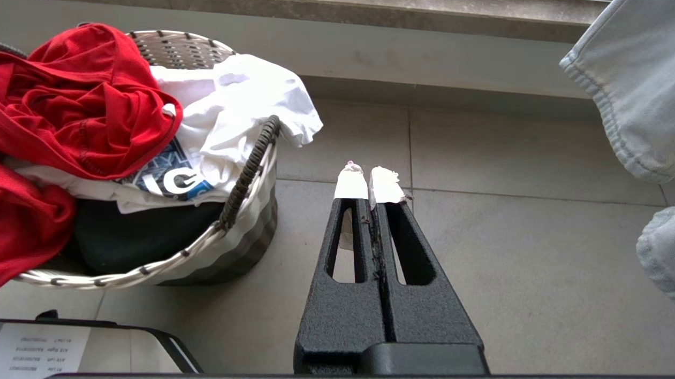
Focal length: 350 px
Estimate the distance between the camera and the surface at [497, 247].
About 73.9 cm.
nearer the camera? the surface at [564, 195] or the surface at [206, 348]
The surface at [206, 348].
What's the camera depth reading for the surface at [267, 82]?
About 44.0 cm.
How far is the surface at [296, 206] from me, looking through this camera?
About 77.0 cm.
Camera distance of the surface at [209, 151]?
About 40.6 cm.
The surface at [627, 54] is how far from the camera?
About 35.3 cm.
